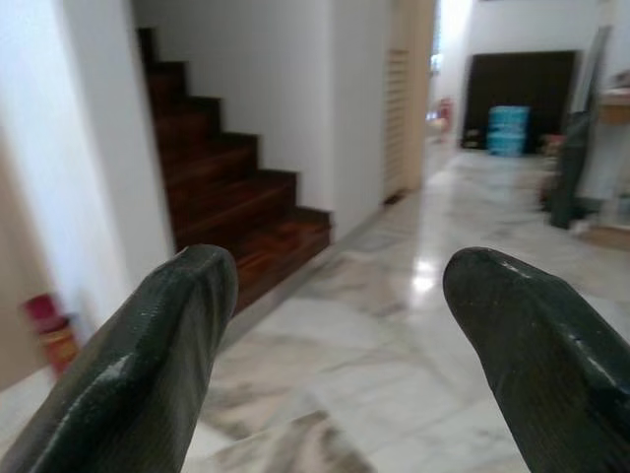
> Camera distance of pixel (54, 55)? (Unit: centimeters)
82.7 centimetres.
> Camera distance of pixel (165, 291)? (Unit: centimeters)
6.9 centimetres.
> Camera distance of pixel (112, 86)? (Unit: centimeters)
88.2 centimetres.
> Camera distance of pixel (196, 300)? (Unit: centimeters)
7.3 centimetres.
